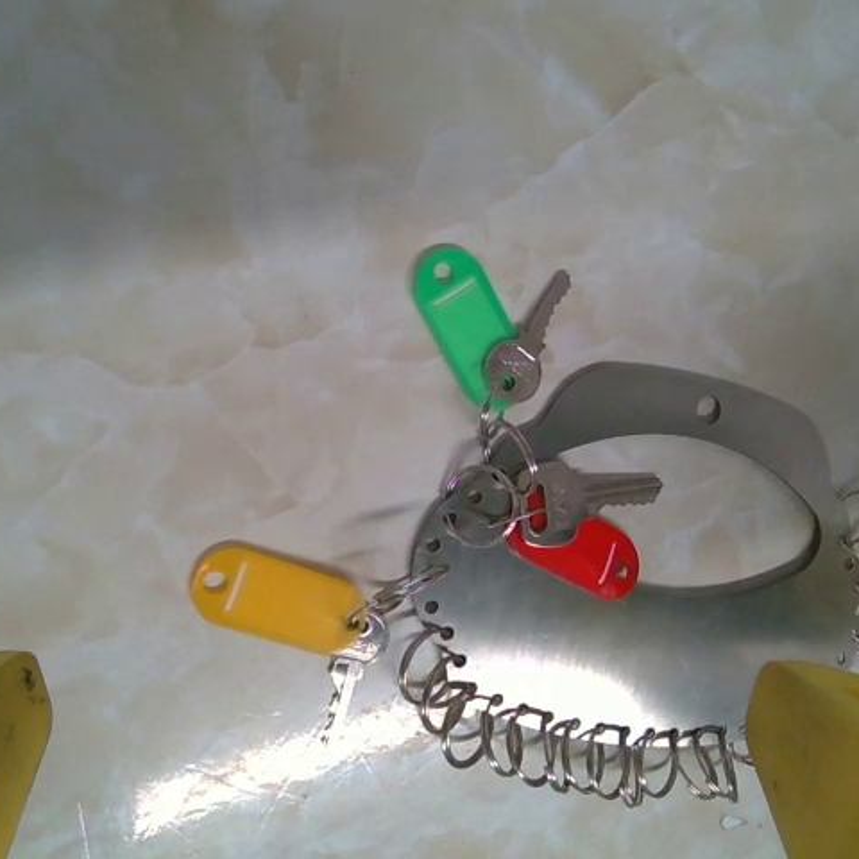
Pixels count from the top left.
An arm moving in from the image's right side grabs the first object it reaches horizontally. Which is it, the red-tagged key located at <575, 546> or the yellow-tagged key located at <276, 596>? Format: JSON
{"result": "the red-tagged key"}
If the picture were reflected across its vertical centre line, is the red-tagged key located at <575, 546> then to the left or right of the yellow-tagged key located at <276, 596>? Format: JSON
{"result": "left"}
